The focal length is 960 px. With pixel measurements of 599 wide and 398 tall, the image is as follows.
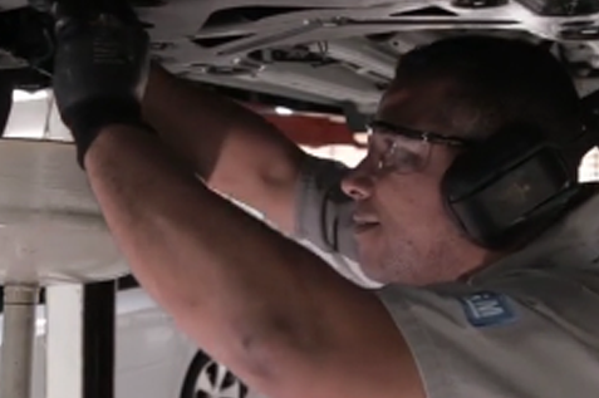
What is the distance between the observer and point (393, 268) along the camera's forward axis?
1246 mm

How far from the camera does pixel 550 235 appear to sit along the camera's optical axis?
115 cm

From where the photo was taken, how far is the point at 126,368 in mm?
3852

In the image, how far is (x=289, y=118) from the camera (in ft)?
13.2

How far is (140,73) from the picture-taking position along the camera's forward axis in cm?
100

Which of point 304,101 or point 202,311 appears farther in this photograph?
point 304,101

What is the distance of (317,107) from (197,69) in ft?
3.10

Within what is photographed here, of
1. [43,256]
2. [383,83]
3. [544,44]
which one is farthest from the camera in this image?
[383,83]

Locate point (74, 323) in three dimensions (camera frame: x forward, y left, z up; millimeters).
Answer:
(2619, 620, -343)

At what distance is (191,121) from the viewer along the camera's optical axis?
56.7 inches

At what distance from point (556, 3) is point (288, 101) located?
1269mm

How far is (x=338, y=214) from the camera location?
1.55 meters

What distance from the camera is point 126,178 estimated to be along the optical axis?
2.92 ft

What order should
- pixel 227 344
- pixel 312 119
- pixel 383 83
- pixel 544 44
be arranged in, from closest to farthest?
pixel 227 344
pixel 544 44
pixel 383 83
pixel 312 119

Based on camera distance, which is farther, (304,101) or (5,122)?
(304,101)

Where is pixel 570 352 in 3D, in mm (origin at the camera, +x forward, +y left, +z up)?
(937, -265, -150)

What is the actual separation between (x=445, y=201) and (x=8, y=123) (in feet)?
2.97

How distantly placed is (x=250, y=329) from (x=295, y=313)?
44 mm

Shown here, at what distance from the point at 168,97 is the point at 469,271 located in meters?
0.51

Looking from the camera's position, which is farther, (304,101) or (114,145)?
(304,101)

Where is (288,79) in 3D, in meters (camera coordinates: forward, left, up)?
(1.96, 0.02, 0.24)

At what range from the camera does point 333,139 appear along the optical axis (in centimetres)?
405

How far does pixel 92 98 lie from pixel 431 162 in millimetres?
422
